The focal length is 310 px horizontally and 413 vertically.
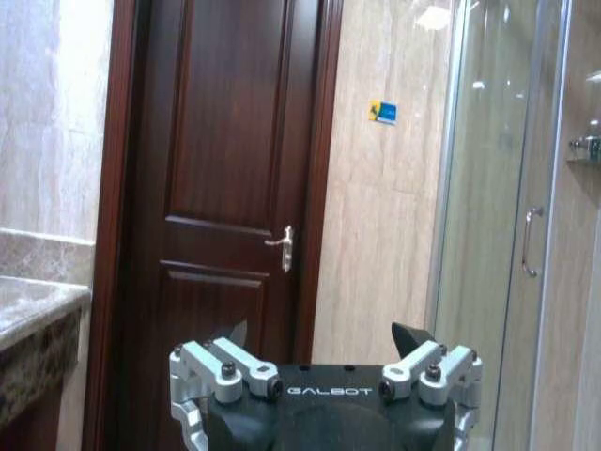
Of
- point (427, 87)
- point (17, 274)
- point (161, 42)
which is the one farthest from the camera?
point (427, 87)

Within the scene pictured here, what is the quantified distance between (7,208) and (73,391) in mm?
507

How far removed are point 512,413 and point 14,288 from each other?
5.033 ft

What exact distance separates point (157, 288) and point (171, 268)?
3.12 inches

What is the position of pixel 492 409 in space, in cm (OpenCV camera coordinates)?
(59.5, 43.4, 96.5)

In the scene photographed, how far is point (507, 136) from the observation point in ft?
3.470

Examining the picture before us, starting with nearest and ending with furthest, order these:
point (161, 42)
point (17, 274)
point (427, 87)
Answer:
point (17, 274) → point (161, 42) → point (427, 87)

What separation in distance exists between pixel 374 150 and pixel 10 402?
4.157ft

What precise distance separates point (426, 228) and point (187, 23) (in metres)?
1.173

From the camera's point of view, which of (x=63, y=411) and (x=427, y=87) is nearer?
(x=63, y=411)

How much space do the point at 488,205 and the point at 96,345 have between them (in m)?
1.436

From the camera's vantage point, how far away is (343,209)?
124.2cm

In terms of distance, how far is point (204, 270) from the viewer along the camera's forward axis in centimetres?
122.0

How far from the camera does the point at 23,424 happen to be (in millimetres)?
924

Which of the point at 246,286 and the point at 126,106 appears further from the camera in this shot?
the point at 246,286

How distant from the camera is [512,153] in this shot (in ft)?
3.352

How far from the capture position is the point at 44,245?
1010mm

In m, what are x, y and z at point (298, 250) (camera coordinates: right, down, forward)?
(-0.032, 0.071, 1.283)

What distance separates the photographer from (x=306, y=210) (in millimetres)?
1242

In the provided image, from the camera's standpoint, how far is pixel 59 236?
1027 millimetres

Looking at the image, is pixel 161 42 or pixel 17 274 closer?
pixel 17 274

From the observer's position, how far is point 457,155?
131.0 cm

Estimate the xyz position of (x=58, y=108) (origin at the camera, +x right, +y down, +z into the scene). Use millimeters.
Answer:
(-843, -304, 1031)
